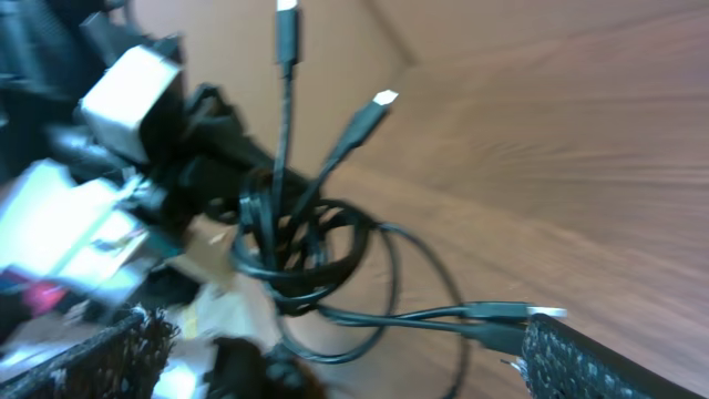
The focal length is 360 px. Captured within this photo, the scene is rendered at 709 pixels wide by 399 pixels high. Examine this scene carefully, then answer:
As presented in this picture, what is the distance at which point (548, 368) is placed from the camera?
3.34 inches

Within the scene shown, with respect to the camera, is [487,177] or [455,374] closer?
[455,374]

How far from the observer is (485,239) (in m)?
0.483

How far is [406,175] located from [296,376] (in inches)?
16.07

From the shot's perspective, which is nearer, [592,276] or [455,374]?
[592,276]

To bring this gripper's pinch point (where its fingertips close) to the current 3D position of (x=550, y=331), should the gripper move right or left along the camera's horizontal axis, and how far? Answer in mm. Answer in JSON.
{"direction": "right", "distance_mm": 47}

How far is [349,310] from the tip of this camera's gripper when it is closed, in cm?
50.4

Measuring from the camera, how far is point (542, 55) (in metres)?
0.663

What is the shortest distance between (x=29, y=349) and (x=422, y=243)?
47.0 centimetres

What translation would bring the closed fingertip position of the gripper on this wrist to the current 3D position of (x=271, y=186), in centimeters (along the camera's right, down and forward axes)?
(-4.6, -4.1, 11.3)

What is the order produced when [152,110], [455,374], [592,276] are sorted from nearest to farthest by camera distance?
[152,110] → [592,276] → [455,374]

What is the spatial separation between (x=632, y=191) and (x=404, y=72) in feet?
2.628

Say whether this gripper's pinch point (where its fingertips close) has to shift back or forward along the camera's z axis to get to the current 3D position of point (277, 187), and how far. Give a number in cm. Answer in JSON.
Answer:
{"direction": "forward", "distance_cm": 11.1}

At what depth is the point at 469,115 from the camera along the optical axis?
2.295 feet

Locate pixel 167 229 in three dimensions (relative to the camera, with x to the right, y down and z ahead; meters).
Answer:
(-0.116, 0.020, 0.226)

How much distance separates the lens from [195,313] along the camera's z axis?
3.138m

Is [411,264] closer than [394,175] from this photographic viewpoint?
Yes

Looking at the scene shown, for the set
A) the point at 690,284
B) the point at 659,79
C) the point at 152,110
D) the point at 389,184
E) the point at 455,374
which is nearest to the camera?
the point at 152,110

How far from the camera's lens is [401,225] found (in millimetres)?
626

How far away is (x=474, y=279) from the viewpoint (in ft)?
1.495

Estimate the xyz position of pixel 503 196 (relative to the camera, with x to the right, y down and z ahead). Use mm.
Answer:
(216, -2, 509)

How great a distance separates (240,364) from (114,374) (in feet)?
1.294

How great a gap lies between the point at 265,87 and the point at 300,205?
81.7 cm

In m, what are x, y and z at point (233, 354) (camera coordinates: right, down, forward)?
(-0.142, 0.188, 0.430)

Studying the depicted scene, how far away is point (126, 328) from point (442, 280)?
45.3cm

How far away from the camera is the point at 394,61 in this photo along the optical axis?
3.562ft

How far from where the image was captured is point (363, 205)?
75.2 centimetres
